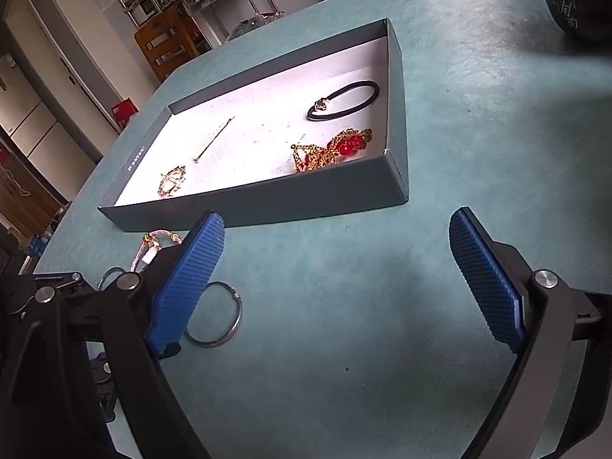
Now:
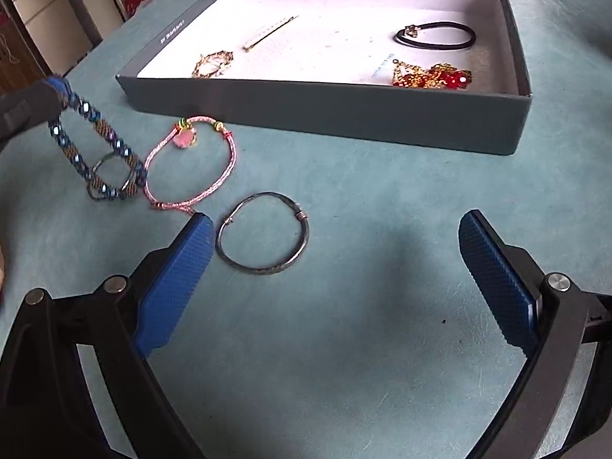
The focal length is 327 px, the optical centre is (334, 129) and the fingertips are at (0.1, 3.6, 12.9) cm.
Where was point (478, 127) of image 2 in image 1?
[364, 190]
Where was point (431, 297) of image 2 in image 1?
[335, 349]
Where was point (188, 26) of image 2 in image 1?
[149, 149]
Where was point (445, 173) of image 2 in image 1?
[345, 238]
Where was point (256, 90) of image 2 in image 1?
[197, 201]
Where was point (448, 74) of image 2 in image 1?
[345, 141]
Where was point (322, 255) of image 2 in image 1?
[253, 326]
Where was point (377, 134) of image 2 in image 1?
[286, 217]
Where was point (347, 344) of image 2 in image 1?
[275, 393]
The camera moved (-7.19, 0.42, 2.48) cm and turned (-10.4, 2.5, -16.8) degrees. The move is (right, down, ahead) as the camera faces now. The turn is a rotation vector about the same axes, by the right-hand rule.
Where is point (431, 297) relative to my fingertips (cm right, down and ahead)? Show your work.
Match in image 1: (335, 349)
Lens distortion: too large to triangulate
Estimated depth ≈ 11.8 cm
Right of the camera ≈ 4.1 cm
Down from the camera ≈ 7.0 cm
From the fingertips = (right, down, depth) - fingertips = (4.1, 7.0, 11.8) - (0.1, 3.6, 12.9) = (4.0, 3.4, -1.1) cm
Would the fingertips close on that exact spot? no
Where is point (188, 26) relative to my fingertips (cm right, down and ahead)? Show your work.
Match in image 1: (149, 149)
Lens distortion: too large to triangulate
Estimated depth ≈ 30.0 cm
Right of the camera ≈ -15.0 cm
Down from the camera ≈ -10.6 cm
From the fingertips = (right, down, depth) - fingertips = (-15.0, -10.6, 30.0) - (0.1, 3.6, 12.9) = (-15.1, -14.2, 17.1) cm
Would the fingertips close on that exact spot? no
